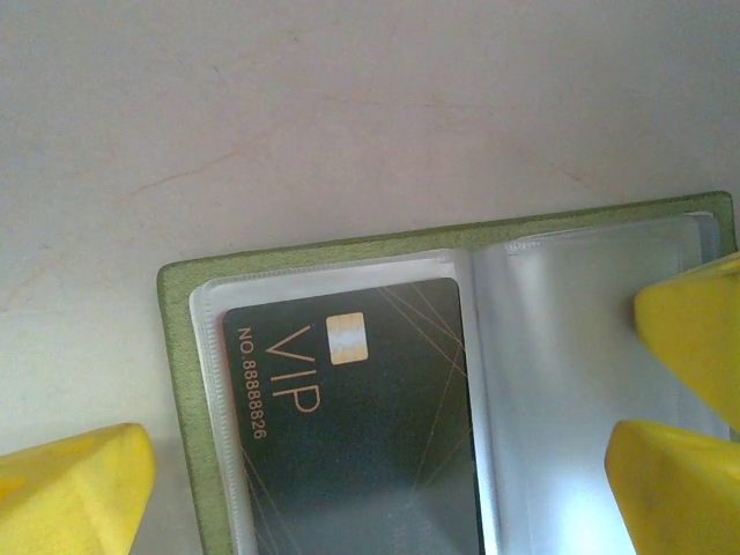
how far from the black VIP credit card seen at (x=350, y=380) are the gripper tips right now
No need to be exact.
0.02 m
